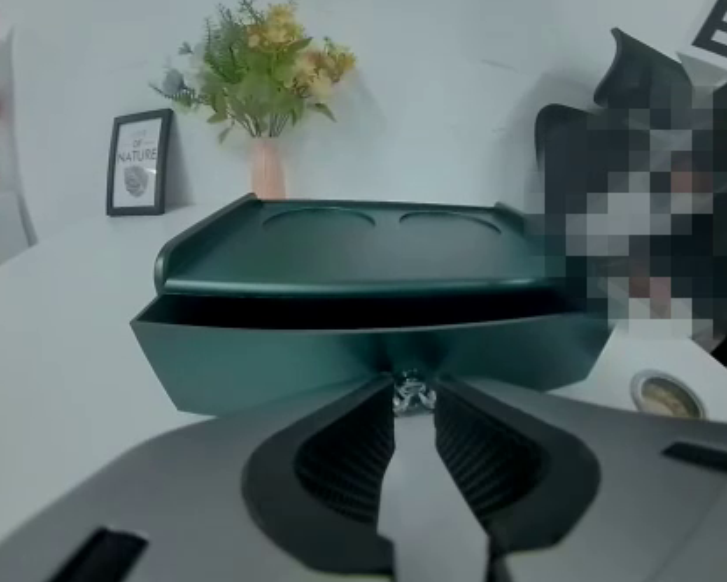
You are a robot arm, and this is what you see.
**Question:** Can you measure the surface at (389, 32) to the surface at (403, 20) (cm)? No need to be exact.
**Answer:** 4 cm

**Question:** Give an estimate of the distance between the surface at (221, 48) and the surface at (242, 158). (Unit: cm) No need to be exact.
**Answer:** 23 cm

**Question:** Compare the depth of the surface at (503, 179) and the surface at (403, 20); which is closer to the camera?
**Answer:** The surface at (403, 20)

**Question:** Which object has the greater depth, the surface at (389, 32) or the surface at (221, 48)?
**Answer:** The surface at (389, 32)

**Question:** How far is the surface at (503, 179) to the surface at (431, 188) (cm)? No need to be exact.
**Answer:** 17 cm

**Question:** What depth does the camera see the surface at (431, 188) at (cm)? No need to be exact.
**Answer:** 49 cm

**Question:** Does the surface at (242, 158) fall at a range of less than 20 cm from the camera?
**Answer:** No

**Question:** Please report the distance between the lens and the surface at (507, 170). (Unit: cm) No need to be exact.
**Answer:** 47 cm

